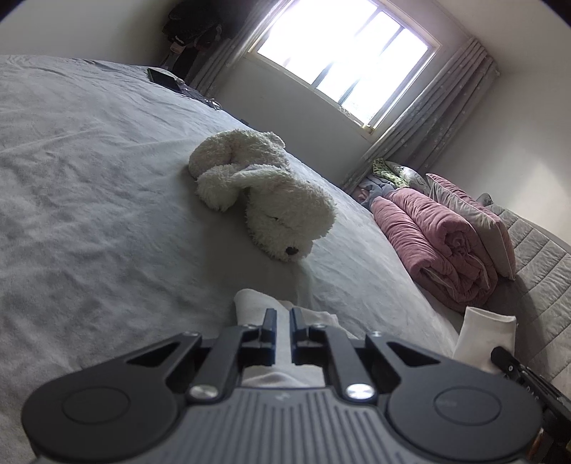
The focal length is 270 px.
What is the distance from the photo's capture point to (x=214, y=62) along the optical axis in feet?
6.05

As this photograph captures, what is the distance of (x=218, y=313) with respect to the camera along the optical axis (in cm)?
23.0

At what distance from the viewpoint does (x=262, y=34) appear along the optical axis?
1.87 meters

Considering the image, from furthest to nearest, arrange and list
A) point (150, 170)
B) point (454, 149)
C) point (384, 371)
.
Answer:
1. point (454, 149)
2. point (150, 170)
3. point (384, 371)

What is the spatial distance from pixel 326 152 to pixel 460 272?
5.742ft

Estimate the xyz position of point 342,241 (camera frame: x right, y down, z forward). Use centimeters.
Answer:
(15.3, -2.4, 65.9)

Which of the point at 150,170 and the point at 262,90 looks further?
the point at 262,90

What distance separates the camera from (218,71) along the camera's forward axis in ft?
6.21

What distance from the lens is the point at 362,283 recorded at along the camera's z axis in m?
0.52

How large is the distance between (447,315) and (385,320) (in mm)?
581

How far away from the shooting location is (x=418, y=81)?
1896 millimetres

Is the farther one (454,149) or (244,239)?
(454,149)

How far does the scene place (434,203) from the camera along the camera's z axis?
1028 mm

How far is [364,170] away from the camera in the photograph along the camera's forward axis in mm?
2197

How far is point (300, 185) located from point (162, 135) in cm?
33.2

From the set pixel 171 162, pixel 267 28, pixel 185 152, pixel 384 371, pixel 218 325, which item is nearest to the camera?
pixel 384 371

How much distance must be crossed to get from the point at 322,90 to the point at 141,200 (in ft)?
8.21

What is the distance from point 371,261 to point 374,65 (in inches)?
94.12

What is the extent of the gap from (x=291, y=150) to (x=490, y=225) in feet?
6.19

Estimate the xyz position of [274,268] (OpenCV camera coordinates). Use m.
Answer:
(-0.009, 0.023, 0.357)

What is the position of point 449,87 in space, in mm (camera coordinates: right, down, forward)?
(1576, -1531, 1778)

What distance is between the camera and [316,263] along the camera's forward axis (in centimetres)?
46.1
